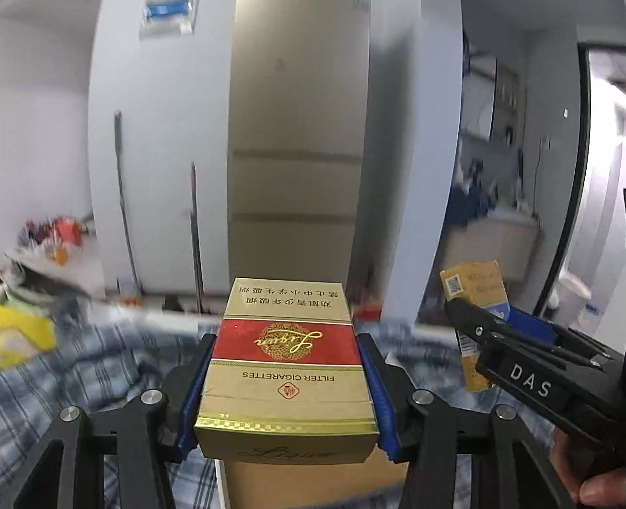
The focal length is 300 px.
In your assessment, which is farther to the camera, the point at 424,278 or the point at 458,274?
the point at 424,278

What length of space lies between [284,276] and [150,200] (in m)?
0.925

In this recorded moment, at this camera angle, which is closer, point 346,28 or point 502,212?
point 346,28

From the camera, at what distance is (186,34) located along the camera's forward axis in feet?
3.779

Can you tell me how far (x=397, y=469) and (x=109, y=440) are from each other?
0.288 metres

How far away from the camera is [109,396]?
0.857 feet

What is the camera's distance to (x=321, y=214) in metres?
1.172

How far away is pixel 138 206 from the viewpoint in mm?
1482

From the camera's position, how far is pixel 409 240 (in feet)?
4.466

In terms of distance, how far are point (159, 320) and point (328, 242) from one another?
855 mm

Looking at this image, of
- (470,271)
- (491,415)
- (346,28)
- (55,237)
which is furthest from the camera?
(55,237)

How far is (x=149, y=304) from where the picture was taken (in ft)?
5.378

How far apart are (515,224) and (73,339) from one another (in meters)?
1.889

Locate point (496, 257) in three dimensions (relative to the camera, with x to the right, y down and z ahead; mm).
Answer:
(1089, 9, 1497)

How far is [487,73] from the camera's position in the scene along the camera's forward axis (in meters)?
1.427

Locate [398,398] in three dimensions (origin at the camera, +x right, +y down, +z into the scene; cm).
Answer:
(2.6, 4.3, 7.9)

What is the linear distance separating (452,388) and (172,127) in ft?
5.366

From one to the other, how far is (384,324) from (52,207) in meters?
3.234

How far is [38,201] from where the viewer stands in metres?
1.899

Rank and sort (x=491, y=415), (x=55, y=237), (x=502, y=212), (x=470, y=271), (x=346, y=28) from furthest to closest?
(x=55, y=237) > (x=502, y=212) > (x=346, y=28) > (x=470, y=271) > (x=491, y=415)

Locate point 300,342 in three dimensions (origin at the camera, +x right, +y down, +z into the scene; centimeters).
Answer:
(-0.4, 3.2, 10.6)

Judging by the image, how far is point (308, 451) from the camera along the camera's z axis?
0.076m

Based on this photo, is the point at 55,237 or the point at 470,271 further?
the point at 55,237
